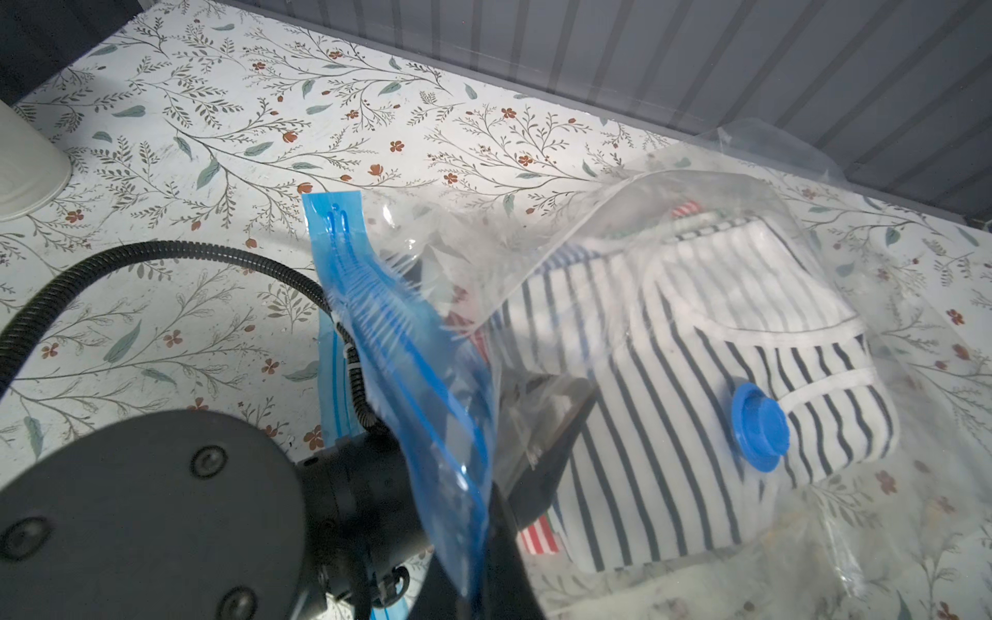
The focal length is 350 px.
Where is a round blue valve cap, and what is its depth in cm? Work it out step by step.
Location: (756, 412)
Opposite edges: (734, 433), (786, 420)
Size in the image = √((786 − 734)² + (433 − 420)²) = 54 px
True size ≈ 3.3 cm
Depth = focal length × true size / size in the image = 350 × 3.3 / 54 = 21.4 cm
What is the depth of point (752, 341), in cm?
25.5
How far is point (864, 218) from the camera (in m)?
0.41
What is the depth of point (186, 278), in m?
0.30
